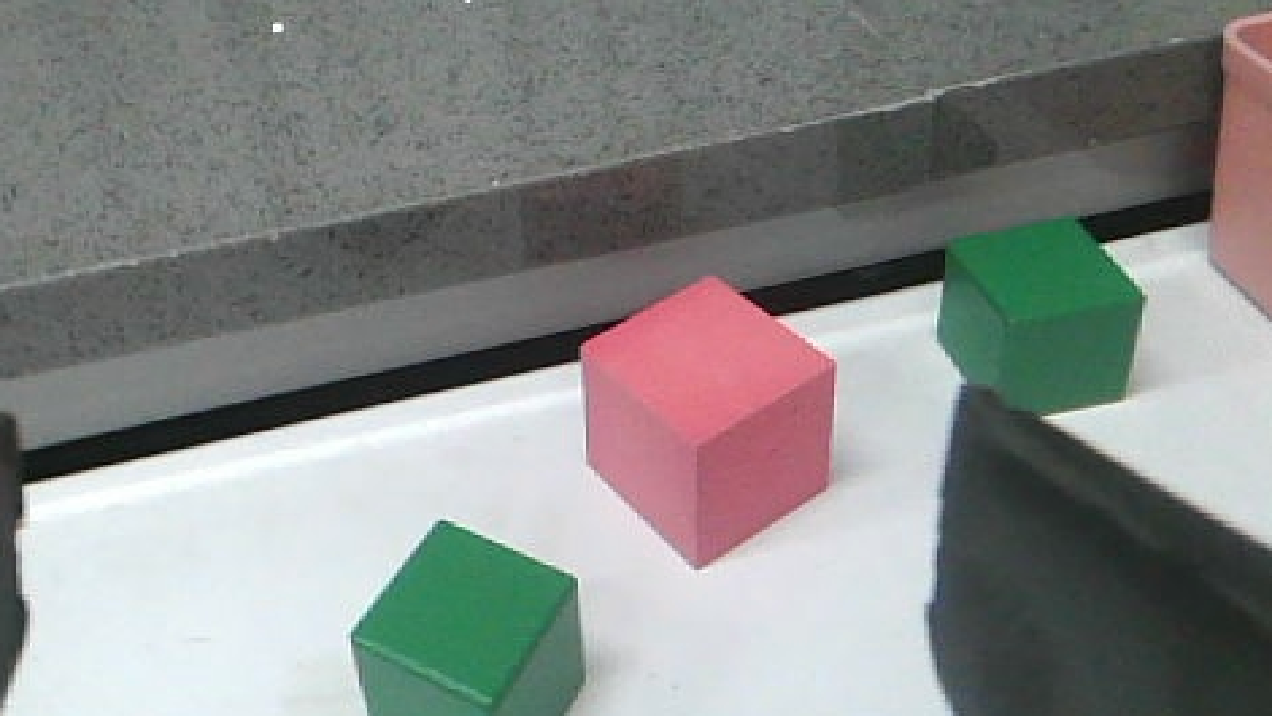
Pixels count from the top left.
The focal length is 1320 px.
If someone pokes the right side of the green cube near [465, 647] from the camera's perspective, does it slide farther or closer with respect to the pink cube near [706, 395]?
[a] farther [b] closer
[a] farther

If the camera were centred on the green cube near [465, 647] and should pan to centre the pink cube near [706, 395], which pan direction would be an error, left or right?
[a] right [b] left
[b] left

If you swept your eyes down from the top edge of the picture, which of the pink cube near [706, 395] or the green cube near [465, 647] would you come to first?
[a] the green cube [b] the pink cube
[b] the pink cube

